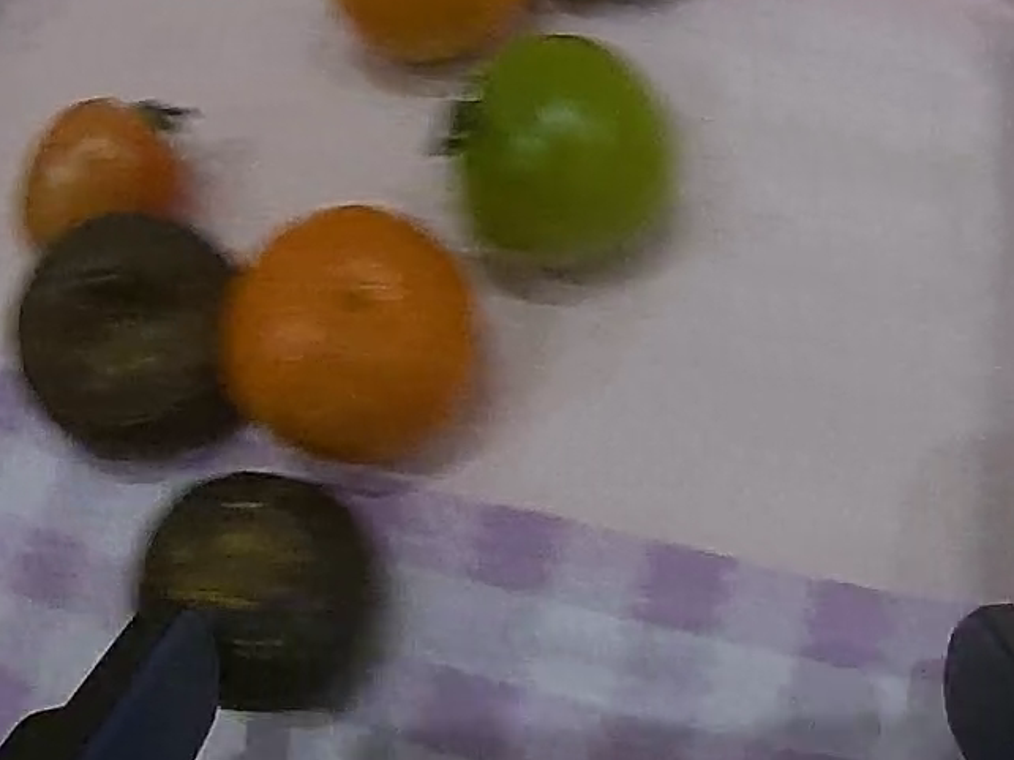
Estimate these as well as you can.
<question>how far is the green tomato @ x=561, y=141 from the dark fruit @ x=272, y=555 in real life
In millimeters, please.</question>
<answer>72mm</answer>
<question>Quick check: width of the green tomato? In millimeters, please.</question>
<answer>33mm</answer>
